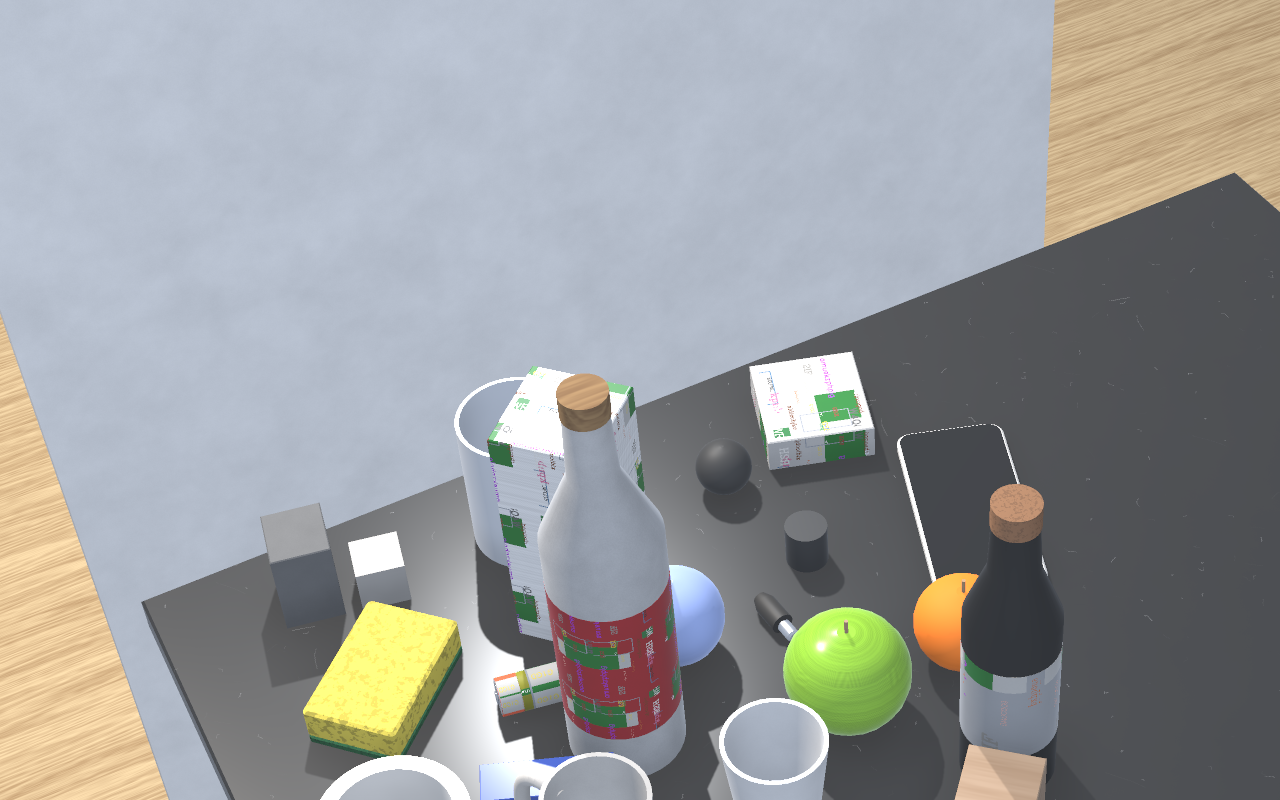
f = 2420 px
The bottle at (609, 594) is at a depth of 141 cm.
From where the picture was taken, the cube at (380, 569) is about 163 cm away.
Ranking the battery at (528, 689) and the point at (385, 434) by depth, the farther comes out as the point at (385, 434).
